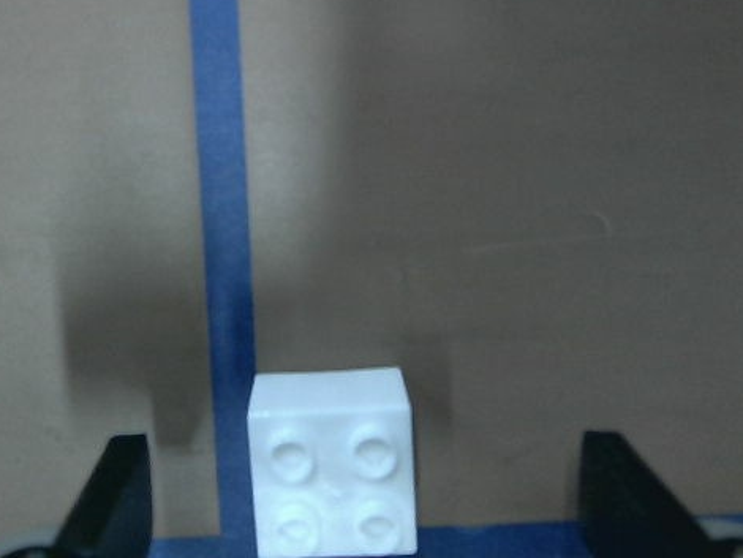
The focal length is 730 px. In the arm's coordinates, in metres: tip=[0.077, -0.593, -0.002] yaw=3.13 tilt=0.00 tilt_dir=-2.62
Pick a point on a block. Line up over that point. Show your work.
Block: at (331, 438)
Going straight down, the gripper lands at: (369, 444)
Gap right in the picture ≈ -0.008 m
Gap up in the picture ≈ 0.007 m
Picture right, in the arm's axes = (cos(yaw), sin(yaw)) = (cos(3.13), sin(3.13)) = (-1.000, 0.012)
Picture up, in the arm's axes = (-sin(yaw), cos(yaw)) = (-0.012, -1.000)
Move = gap right * picture right + gap up * picture up = -0.008 * (-1.000, 0.012) + 0.007 * (-0.012, -1.000) = (0.008, -0.007) m
Target = tip + move = (0.077, -0.593) + (0.008, -0.007) = (0.085, -0.600) m
Length of the move = sqrt(0.008^2 + (-0.007)^2) = 0.011 m
Lined up to begin with (within 0.02 m)? 0.011 < 0.02, so yes
